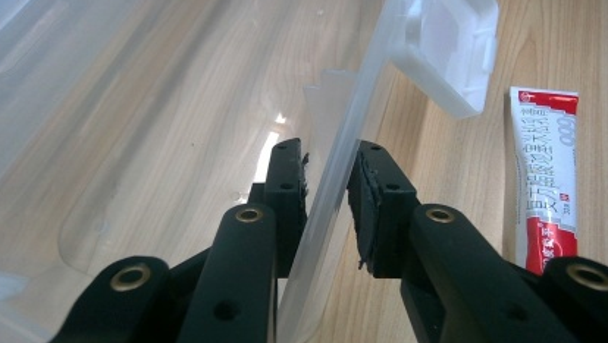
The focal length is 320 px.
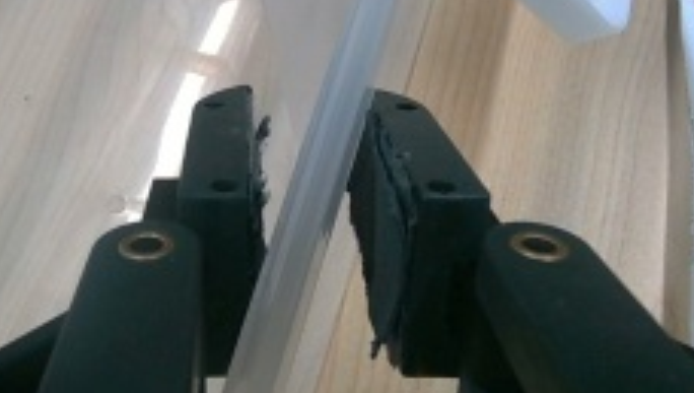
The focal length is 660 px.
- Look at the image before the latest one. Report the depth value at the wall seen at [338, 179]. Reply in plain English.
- Approximately 93 millimetres.
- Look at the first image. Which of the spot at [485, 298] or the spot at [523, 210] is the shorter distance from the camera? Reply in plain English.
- I'd say the spot at [485, 298].
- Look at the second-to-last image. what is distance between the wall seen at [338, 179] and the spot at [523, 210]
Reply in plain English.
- They're about 115 millimetres apart.
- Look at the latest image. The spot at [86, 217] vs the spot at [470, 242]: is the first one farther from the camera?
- yes
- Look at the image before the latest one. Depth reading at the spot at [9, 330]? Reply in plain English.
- Looks like 179 millimetres.
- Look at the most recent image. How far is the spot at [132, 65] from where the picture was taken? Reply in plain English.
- It's 204 millimetres away.
